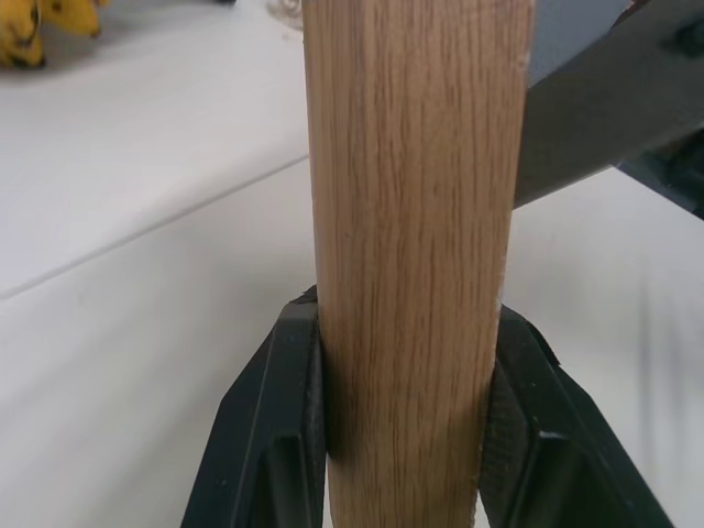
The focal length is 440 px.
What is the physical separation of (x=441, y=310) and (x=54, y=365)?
0.624ft

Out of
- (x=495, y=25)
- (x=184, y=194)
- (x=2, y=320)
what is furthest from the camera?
(x=184, y=194)

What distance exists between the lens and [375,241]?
0.066 m

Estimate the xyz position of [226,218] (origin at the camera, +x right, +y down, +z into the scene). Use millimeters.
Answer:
(-82, -31, 283)

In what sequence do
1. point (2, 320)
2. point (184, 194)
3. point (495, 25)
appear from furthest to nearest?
point (184, 194), point (2, 320), point (495, 25)

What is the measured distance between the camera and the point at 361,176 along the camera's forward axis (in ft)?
0.211

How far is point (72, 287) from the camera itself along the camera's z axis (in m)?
0.215

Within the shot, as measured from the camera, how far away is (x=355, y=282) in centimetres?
6.8

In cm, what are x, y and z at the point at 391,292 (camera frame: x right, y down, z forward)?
(0.6, 0.4, 6.6)

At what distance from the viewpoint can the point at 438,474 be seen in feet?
0.250

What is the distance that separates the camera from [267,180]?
0.324m

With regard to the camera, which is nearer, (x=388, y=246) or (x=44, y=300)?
(x=388, y=246)

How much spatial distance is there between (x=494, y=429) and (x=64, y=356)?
0.635ft

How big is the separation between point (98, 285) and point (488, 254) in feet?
0.709

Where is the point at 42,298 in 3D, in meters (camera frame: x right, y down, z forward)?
(-0.149, 0.016, 0.206)

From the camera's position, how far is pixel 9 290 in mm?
203

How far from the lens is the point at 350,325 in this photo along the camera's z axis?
0.069 meters

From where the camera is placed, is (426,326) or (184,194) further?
(184,194)

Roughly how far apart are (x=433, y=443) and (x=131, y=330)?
18.2 cm

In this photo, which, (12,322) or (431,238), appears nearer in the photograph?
(431,238)

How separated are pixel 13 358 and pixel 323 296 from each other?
18.2cm

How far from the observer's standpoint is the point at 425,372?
68mm
